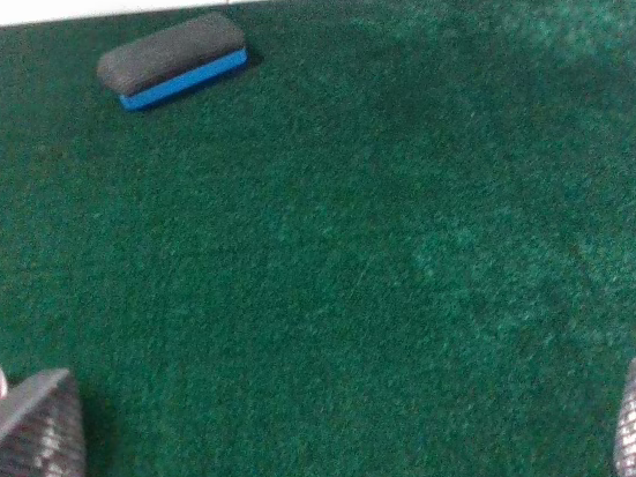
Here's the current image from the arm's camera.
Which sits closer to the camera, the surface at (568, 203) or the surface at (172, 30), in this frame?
surface at (568, 203)
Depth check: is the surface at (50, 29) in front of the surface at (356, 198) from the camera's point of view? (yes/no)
No
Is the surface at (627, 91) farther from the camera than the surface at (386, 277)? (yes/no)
Yes
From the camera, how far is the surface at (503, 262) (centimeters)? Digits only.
46.5
